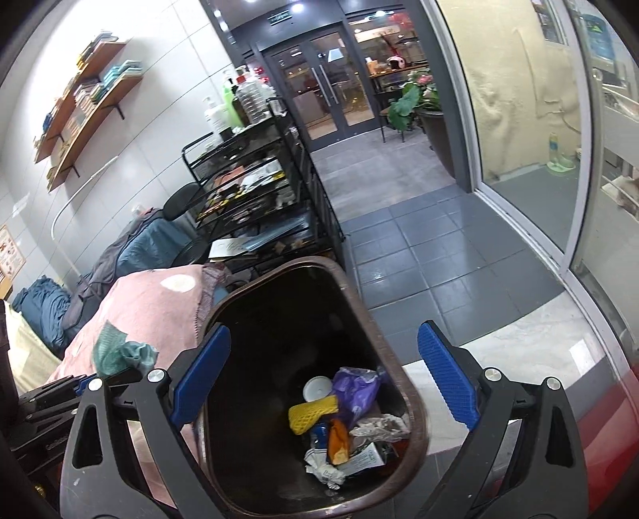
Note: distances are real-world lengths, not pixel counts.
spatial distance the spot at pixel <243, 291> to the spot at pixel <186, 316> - 11.0 cm
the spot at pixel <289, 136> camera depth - 74.1 cm
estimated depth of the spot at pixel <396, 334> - 88.3 cm
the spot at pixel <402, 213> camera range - 147.2 cm
